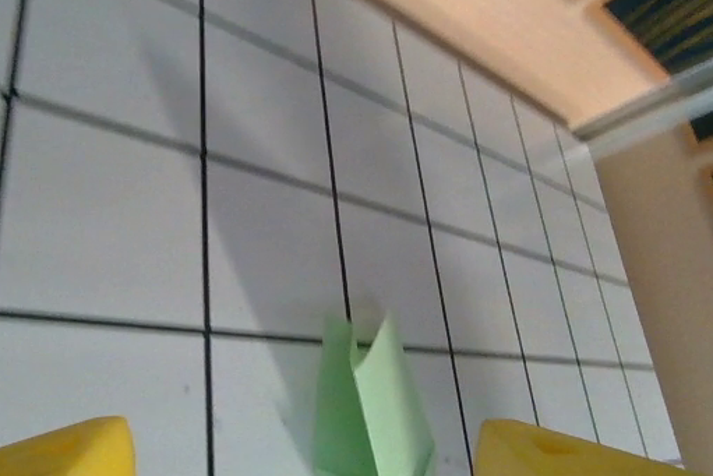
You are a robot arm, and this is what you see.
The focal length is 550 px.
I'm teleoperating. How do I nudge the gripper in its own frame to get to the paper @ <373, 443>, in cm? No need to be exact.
4 cm right, then 16 cm down, then 16 cm forward
